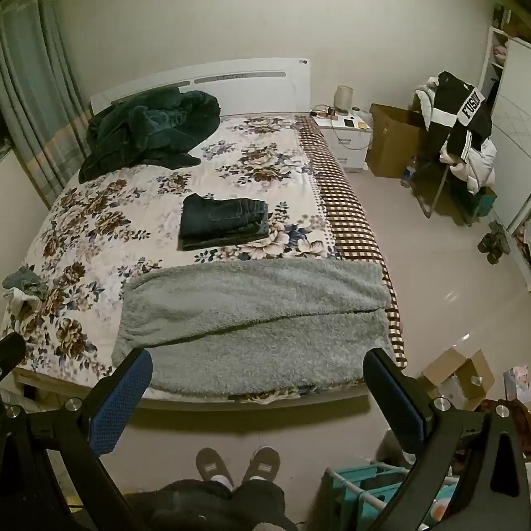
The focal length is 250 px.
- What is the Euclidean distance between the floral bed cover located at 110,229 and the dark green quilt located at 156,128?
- Between the floral bed cover located at 110,229 and the dark green quilt located at 156,128, the distance is 78.2 cm.
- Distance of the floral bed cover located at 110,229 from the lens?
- In camera coordinates, the floral bed cover located at 110,229 has a depth of 115.7 cm.
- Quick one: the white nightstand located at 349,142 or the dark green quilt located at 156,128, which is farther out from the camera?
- Of the dark green quilt located at 156,128 and the white nightstand located at 349,142, the one farther from the camera is the white nightstand.
